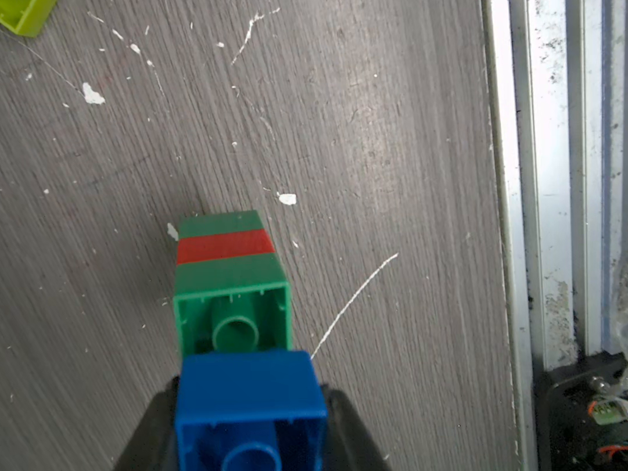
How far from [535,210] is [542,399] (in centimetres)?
12.6

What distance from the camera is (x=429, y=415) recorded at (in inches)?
11.38

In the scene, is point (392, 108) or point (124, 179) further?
point (392, 108)

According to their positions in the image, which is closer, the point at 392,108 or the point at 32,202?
the point at 32,202

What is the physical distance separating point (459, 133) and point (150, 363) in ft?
0.677

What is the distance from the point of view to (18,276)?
6.95 inches

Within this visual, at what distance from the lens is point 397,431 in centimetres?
28.7

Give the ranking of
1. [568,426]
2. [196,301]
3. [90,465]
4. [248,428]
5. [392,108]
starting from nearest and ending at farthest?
[248,428] < [196,301] < [392,108] < [90,465] < [568,426]

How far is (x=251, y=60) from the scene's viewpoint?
0.576 feet

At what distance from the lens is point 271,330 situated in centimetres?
11.7

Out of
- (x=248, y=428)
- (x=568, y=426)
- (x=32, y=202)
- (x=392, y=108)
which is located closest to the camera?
(x=248, y=428)

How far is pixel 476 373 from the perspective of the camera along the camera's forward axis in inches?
11.31

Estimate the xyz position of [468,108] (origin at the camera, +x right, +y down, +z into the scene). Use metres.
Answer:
(0.079, -0.063, 0.218)

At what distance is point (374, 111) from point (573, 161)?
0.123 metres

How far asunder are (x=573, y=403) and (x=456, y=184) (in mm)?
173

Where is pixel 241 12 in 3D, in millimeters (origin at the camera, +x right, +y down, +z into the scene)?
(-33, -95, 167)

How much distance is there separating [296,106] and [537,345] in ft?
0.723

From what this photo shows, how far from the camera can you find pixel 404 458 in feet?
0.976

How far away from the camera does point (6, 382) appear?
0.194 meters

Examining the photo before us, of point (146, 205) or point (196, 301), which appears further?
point (146, 205)

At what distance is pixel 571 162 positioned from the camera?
0.247 metres

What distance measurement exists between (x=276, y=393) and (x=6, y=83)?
169 millimetres

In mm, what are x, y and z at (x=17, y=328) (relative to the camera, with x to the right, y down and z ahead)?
(-156, 46, 185)
